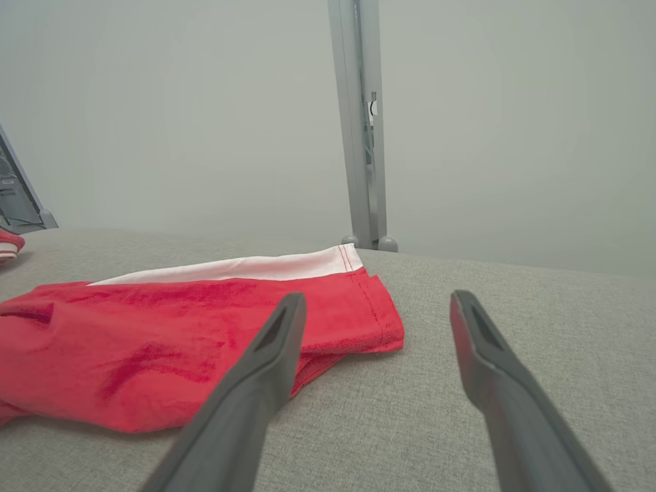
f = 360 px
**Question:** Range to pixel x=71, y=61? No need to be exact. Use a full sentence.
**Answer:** The camera depth at pixel x=71, y=61 is 822mm.

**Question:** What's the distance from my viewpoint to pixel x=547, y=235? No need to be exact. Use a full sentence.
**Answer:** From the lens, pixel x=547, y=235 is about 569mm away.

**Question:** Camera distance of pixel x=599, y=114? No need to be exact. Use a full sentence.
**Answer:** The distance from the camera to pixel x=599, y=114 is 468mm.

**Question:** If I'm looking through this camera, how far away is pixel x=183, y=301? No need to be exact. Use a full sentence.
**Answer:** The depth of pixel x=183, y=301 is 299mm.

